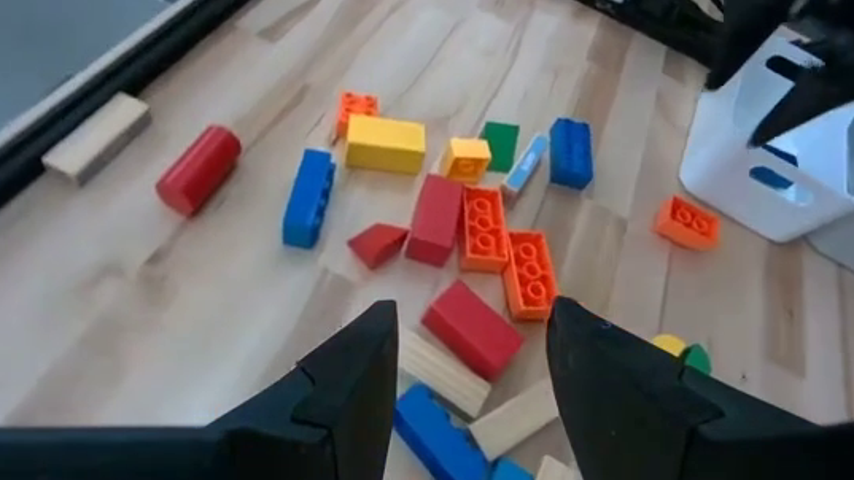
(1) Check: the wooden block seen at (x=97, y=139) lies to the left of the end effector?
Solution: Yes.
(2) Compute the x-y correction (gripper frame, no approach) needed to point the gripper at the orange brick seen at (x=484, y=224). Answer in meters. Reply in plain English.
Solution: The in-plane displacement from the gripper axis to the orange brick seen at (x=484, y=224) amounts to 0.036 m to the right and 0.071 m down.
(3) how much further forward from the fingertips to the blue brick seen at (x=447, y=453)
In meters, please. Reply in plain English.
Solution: The fingertips would draw even with the blue brick seen at (x=447, y=453) after a forward move of 0.135 m.
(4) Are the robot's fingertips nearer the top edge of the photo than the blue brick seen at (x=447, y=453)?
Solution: Yes.
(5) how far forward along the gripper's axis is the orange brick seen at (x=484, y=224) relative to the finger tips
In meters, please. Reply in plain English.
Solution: The along-axis distance from the fingertips to the orange brick seen at (x=484, y=224) works out to 0.279 m.
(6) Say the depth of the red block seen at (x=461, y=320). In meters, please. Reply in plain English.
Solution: In camera coordinates, the red block seen at (x=461, y=320) has a depth of 0.337 m.
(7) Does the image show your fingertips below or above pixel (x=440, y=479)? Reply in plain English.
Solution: The fingertips appear above pixel (x=440, y=479) in the image.
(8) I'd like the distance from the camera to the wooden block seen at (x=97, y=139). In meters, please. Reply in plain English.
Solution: The distance between the lens and the wooden block seen at (x=97, y=139) is 0.353 m.
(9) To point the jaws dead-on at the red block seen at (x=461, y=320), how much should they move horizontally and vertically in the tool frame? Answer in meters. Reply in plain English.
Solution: The in-plane displacement from the gripper axis to the red block seen at (x=461, y=320) amounts to 0.014 m to the right and 0.110 m down.
